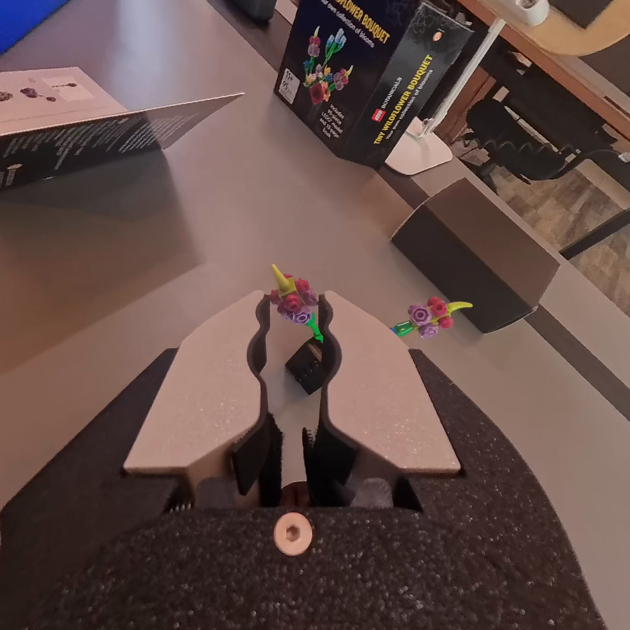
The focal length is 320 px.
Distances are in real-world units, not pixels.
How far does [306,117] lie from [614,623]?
1.518ft

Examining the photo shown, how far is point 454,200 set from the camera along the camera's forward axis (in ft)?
0.96

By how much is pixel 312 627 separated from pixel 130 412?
5.6cm

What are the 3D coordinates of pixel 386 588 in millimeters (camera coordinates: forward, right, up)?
(45, 10, -38)

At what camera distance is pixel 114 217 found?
194mm

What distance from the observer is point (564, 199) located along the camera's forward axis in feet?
9.45

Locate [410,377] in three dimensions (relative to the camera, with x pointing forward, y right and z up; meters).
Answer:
(0.087, 0.026, -0.017)

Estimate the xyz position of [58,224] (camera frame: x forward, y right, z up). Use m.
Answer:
(0.177, -0.150, 0.053)

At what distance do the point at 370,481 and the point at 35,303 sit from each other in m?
0.18

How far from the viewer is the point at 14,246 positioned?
0.16 meters

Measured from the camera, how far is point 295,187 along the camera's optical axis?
0.936ft

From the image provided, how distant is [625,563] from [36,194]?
44.6 cm

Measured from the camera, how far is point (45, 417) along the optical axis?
132mm

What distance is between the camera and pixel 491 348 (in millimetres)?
285

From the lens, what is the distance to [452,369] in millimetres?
252

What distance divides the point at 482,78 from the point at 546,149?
109.7cm

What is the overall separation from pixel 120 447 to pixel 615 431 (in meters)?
0.39

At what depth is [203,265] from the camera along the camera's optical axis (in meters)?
0.20
